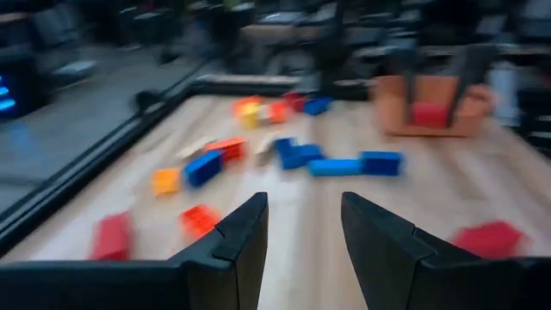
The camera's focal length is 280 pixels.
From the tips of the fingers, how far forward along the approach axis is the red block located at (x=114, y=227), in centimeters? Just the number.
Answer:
17
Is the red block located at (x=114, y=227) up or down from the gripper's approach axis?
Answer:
down
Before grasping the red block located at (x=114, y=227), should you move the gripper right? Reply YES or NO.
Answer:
NO
